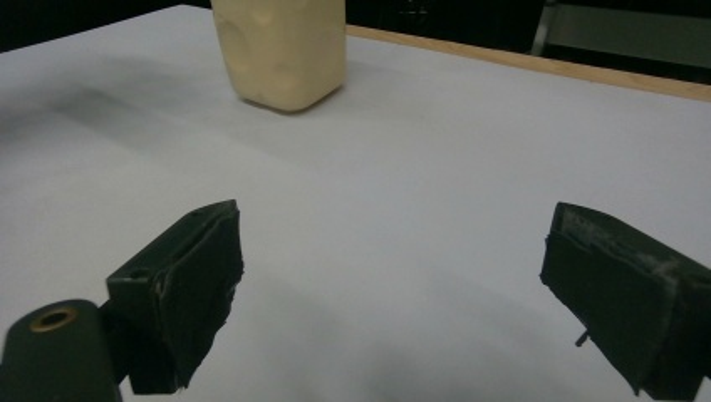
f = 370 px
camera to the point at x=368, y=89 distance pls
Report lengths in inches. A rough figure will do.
13 inches
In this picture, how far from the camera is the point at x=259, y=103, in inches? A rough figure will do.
12 inches
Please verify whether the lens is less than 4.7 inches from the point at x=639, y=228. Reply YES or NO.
NO
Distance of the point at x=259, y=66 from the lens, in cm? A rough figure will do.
28 centimetres
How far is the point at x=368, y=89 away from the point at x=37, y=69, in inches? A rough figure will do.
14 inches
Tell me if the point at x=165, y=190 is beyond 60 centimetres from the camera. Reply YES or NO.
NO
